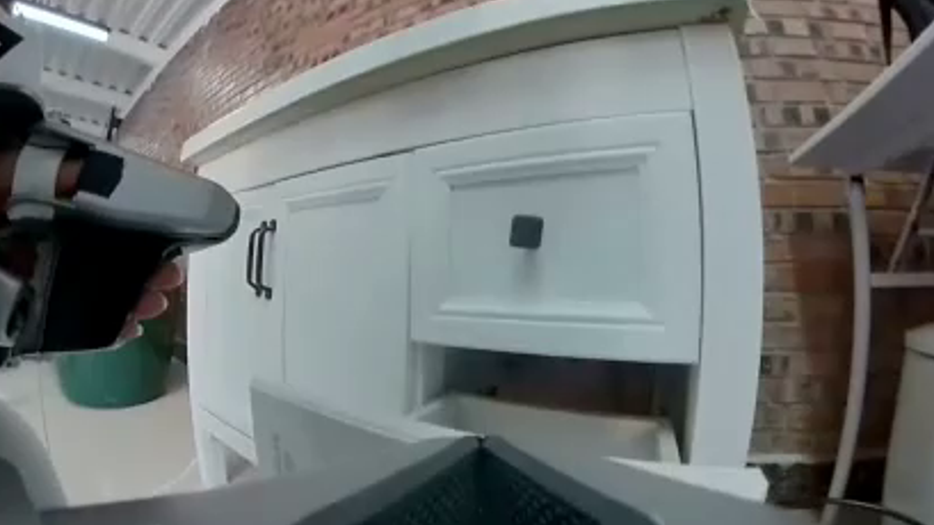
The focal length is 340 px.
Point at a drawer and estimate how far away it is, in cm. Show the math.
Position in the image: (551, 238)
Endpoints: (556, 126), (556, 354)
Size in pixels = 354 - 126 = 228 px
Actual size: about 21.7 cm
Distance from the camera = focal length * actual size / size in pixels = 340 * 21.7 / 228 = 32.4 cm
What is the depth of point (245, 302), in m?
0.53
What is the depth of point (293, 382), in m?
0.47
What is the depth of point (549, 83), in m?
0.32
